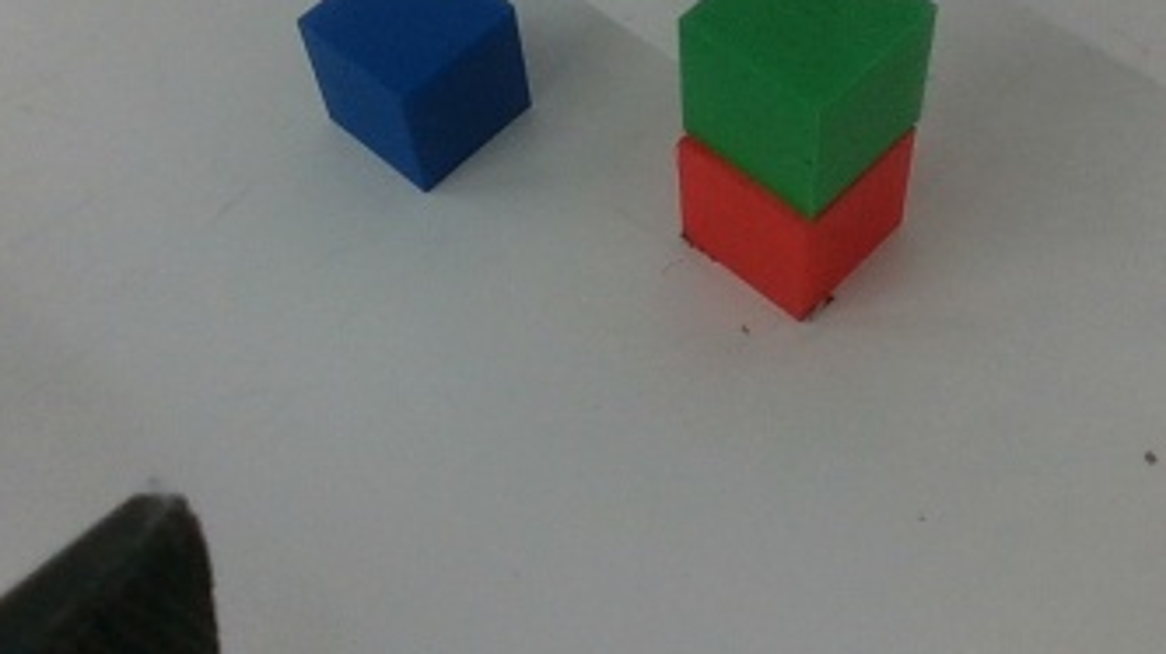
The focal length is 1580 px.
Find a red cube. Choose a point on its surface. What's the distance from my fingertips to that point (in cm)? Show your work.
Where the fingertips would meet: at (698, 617), depth: about 11.9 cm
Red cube: at (793, 253), depth: about 45.7 cm
Ahead = object depth - fingertip depth = 45.7 - 11.9 = 33.8 cm
Right of the fingertips: about 4.6 cm
Down from the fingertips: about -1.5 cm
Total distance = sqrt(ahead^2 + right^2 + down^2) = sqrt(33.8^2 + 4.6^2 + (-1.5)^2) = 34.1 cm
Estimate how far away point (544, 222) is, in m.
0.51
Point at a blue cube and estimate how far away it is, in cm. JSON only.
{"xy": [411, 36], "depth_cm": 49.0}
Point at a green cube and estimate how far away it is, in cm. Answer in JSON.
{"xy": [807, 36], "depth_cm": 41.0}
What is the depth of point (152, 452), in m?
0.47
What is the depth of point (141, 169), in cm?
53.0
